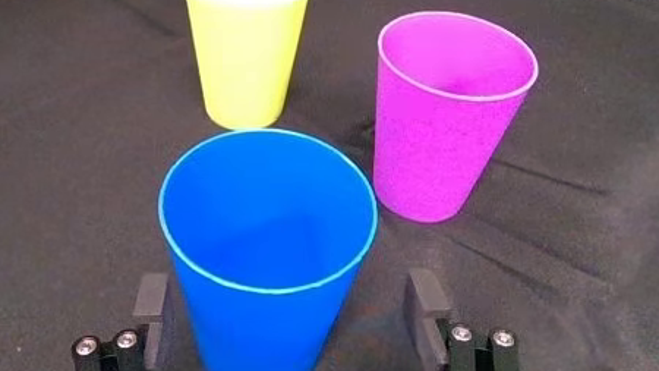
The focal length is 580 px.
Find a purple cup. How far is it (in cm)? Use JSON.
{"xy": [456, 76], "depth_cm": 27.0}
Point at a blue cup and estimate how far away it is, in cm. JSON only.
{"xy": [267, 213], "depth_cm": 20.9}
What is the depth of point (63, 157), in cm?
29.5
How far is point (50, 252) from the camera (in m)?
0.249
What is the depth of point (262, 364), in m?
0.177
